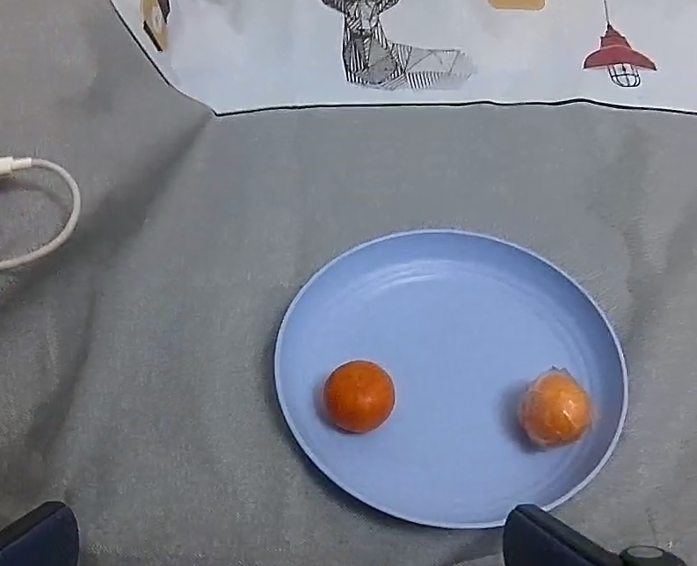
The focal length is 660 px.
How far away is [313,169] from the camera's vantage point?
51.7cm

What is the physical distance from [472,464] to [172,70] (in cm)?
41.8

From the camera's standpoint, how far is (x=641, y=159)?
52.4 cm

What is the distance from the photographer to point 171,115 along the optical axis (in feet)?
1.62

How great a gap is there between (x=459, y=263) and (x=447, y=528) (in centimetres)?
18.0

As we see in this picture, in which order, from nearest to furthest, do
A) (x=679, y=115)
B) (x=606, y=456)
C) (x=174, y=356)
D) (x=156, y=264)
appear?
(x=606, y=456), (x=174, y=356), (x=156, y=264), (x=679, y=115)

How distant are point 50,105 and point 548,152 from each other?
38.7cm

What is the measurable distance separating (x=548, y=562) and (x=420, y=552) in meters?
0.21

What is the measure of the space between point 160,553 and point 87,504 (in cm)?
5.0

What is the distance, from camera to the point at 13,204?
28.2 centimetres

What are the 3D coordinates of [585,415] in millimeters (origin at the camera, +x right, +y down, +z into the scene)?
(130, 69, 334)

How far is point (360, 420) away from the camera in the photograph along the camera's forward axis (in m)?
0.34

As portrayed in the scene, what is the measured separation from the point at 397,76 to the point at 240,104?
150 millimetres

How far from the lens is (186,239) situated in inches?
17.87

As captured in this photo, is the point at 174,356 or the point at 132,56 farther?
the point at 132,56

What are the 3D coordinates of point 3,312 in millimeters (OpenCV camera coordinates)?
(-157, 11, 269)

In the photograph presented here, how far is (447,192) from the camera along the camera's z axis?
49.7 cm

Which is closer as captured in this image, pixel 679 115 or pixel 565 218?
pixel 565 218

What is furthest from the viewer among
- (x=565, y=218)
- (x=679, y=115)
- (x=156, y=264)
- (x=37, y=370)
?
(x=679, y=115)

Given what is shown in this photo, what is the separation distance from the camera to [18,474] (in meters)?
0.25

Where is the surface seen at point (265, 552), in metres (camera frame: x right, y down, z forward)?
(-0.039, 0.128, 0.291)

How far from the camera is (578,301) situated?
15.50 inches

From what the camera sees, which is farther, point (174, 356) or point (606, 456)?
point (174, 356)
